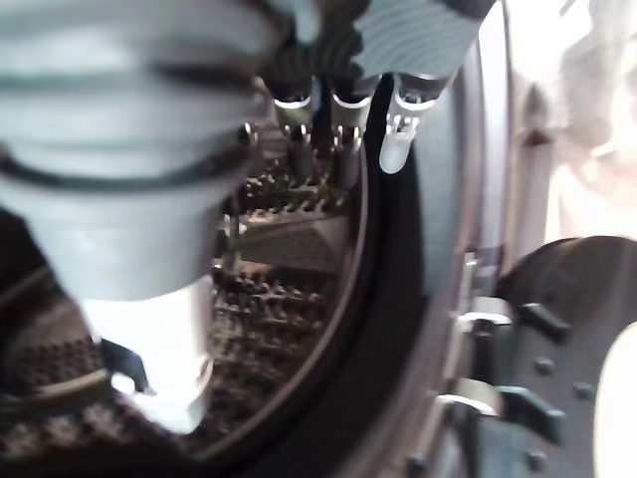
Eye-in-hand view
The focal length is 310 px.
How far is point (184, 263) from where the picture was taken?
Roughly 70 mm.
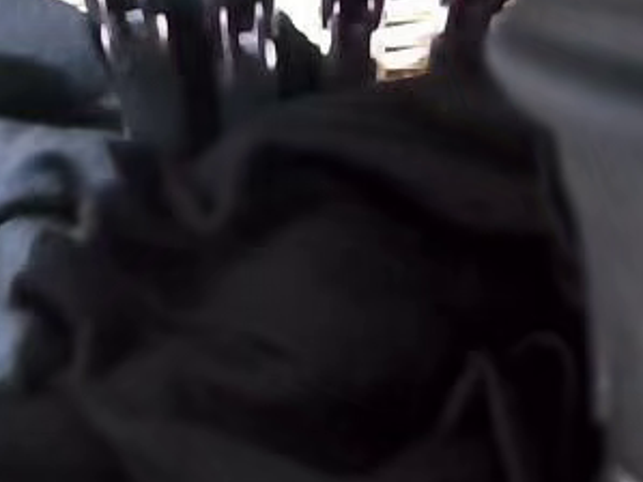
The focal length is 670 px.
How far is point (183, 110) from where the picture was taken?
Roughly 144 mm.
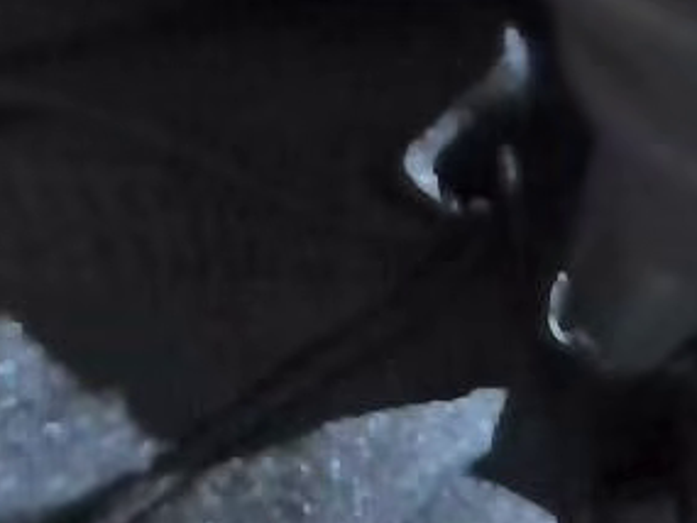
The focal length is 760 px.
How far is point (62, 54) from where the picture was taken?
Roughly 78 mm.
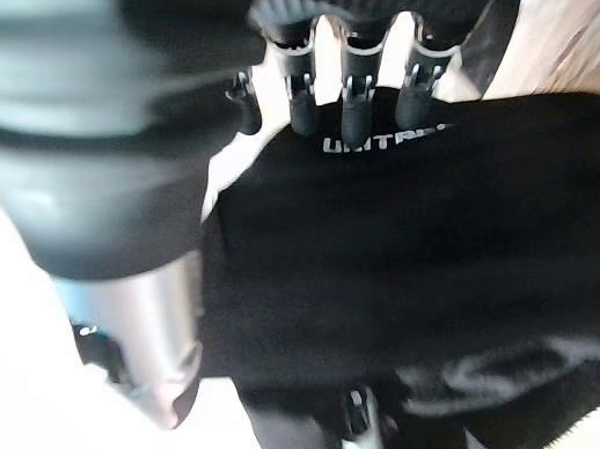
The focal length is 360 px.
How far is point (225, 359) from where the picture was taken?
Roughly 127 mm.
